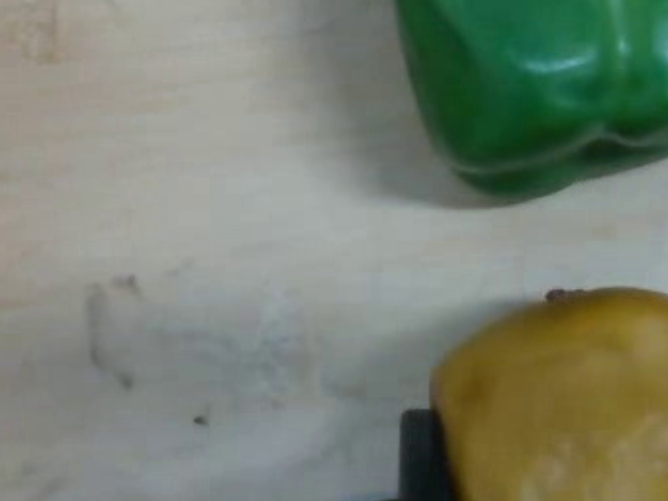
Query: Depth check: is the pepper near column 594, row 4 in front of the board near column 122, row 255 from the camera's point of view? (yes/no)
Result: yes
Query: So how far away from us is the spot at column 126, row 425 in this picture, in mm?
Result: Approximately 227 millimeters.
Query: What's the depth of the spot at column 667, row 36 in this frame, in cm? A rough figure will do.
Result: 16 centimeters or so.
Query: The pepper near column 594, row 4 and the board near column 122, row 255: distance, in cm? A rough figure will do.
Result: About 11 centimeters.
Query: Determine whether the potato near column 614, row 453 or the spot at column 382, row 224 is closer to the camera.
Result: The potato near column 614, row 453 is closest.
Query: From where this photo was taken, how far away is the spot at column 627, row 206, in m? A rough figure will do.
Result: I'd say 0.22 meters.
